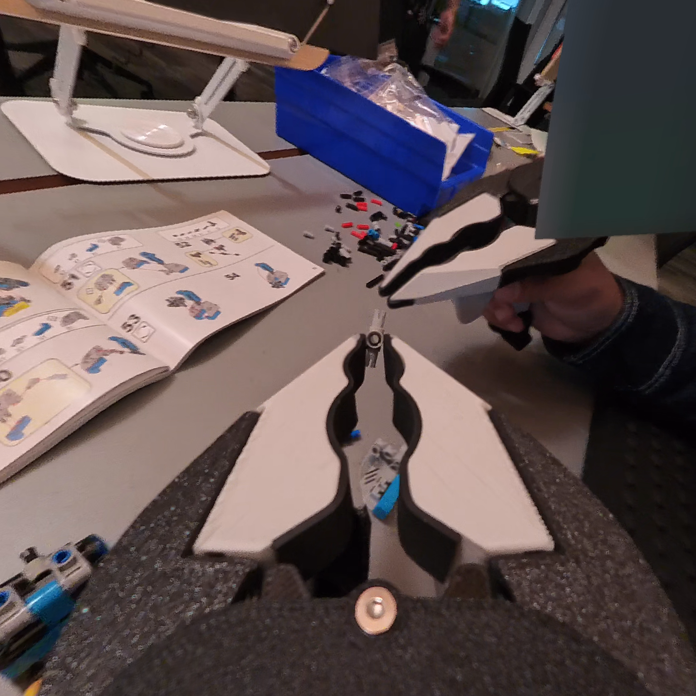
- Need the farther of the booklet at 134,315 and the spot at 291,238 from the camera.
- The spot at 291,238
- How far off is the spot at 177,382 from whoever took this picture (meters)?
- 0.245 m
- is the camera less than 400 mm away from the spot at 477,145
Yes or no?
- No
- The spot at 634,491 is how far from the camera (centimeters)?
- 24.8 cm
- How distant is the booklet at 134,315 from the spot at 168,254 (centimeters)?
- 7.8 cm
